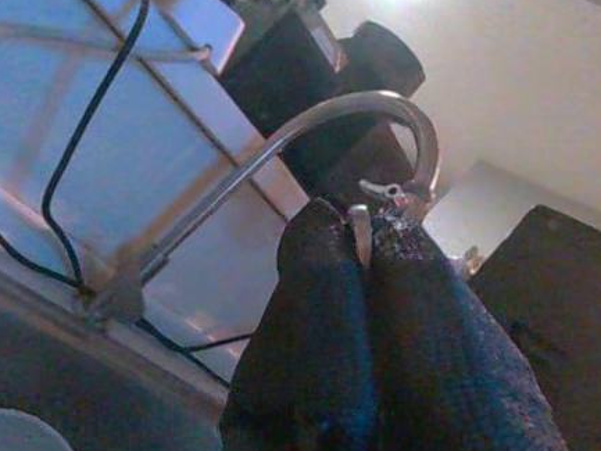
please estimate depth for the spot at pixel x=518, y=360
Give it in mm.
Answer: Somewhere near 66 mm.
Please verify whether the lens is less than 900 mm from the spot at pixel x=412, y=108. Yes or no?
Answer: yes
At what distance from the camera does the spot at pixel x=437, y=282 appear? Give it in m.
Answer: It's 0.072 m away.
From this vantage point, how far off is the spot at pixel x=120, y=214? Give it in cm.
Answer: Depth: 54.1 cm.
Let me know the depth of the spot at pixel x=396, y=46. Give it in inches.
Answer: That's 31.9 in.
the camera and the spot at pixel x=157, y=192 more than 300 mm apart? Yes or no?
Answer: yes
